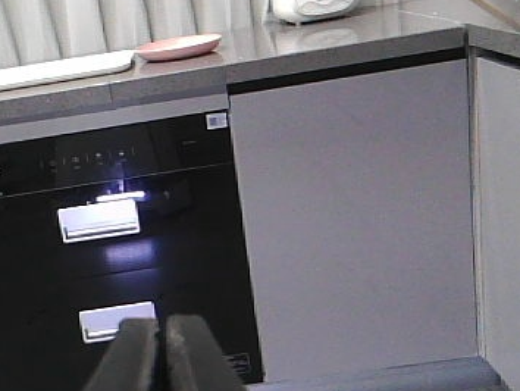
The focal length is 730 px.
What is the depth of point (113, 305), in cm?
158.6
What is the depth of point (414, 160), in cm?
147.6
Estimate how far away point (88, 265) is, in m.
1.556
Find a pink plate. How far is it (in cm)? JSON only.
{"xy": [187, 46], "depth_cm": 155.1}
